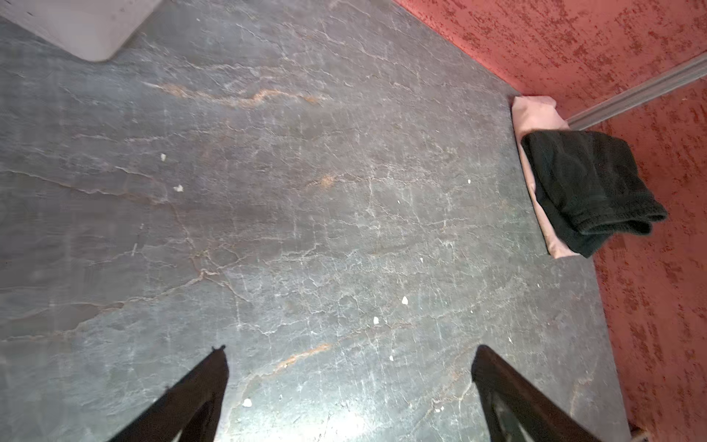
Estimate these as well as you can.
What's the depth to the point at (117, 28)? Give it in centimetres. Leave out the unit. 21.3
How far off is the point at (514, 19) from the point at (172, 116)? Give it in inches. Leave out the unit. 24.4
